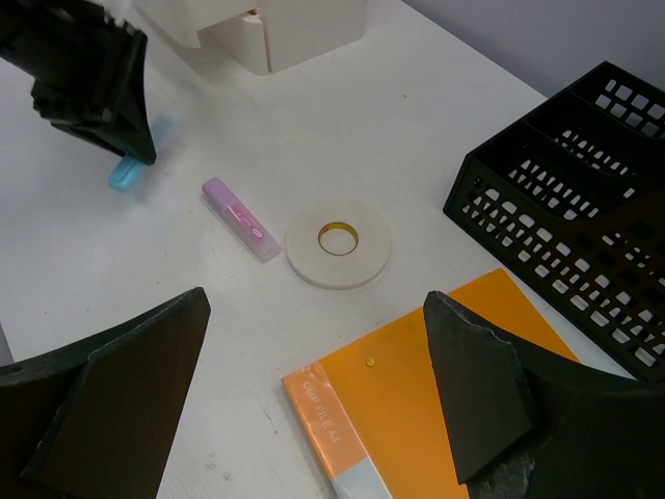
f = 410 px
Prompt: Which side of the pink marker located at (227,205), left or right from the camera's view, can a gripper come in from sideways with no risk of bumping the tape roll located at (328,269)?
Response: left

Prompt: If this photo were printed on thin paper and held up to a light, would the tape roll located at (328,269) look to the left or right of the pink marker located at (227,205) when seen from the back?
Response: left

